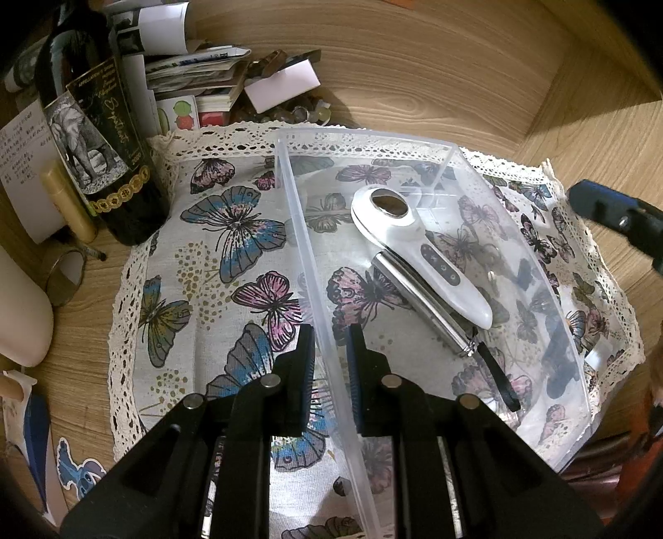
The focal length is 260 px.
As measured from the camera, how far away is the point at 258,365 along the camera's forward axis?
14.4cm

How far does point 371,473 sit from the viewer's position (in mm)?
117

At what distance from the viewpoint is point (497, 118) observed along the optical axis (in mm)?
323

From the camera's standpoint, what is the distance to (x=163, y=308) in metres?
0.153

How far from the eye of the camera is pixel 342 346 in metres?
0.160

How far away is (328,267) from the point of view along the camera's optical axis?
19.0 cm

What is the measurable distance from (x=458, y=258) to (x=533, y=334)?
0.377ft

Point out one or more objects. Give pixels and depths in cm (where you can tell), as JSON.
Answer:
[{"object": "black strap", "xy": [498, 377], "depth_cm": 15.7}, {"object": "butterfly-print cloth", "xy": [207, 269], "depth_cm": 17.3}, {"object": "round dark window", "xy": [389, 202]}, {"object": "clear plastic box", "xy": [473, 176]}, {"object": "yellow tube", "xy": [68, 203]}, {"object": "dark wine bottle", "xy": [103, 145]}]

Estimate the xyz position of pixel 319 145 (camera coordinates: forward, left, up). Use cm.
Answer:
(17.5, 0.9, 9.1)

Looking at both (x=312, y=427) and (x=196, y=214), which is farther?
(x=196, y=214)

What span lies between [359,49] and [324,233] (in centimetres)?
24.7

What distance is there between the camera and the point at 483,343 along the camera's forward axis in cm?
16.9

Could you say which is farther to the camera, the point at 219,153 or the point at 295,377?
the point at 219,153

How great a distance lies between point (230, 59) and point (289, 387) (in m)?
0.234

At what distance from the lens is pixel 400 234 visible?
7.09 inches

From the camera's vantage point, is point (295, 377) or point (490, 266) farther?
point (490, 266)

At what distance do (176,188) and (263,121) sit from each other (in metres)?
0.111

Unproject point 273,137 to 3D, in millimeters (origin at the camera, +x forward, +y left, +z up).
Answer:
(216, 55, 123)
